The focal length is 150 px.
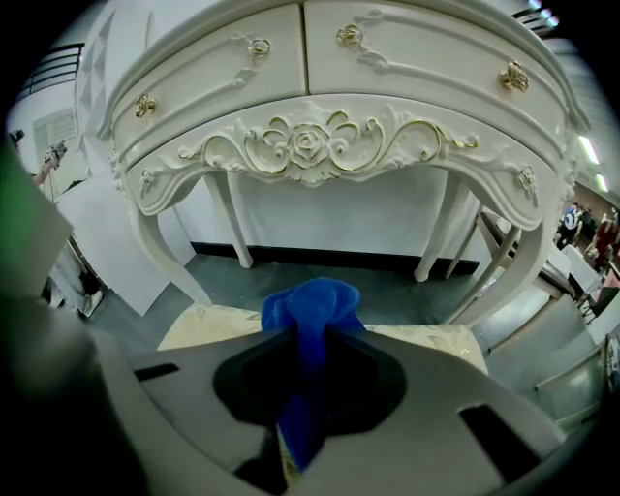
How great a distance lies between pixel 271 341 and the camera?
0.071 m

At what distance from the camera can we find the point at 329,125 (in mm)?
104

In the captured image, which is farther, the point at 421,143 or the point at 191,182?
the point at 191,182

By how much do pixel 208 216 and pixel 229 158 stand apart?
791 millimetres

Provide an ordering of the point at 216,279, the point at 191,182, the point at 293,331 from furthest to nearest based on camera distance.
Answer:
the point at 216,279 → the point at 191,182 → the point at 293,331

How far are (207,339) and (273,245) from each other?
684mm

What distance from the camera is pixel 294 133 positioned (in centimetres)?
11.1

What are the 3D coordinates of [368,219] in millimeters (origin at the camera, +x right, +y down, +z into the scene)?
(237, -140, 597)

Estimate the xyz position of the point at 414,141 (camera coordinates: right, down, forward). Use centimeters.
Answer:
(9.0, -9.8, 9.7)

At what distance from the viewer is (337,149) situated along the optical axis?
0.116m

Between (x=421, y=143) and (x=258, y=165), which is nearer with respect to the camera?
(x=421, y=143)

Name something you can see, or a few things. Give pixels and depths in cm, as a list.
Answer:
- blue cloth (315, 302): 9.8 cm
- white dressing table (311, 145): 11.3 cm

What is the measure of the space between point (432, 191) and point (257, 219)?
79.1 cm

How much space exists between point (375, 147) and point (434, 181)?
0.559 metres

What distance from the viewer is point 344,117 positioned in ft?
0.324

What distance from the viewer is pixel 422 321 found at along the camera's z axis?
1.674 feet

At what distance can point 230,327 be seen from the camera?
0.377 ft

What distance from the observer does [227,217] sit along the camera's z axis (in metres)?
0.575
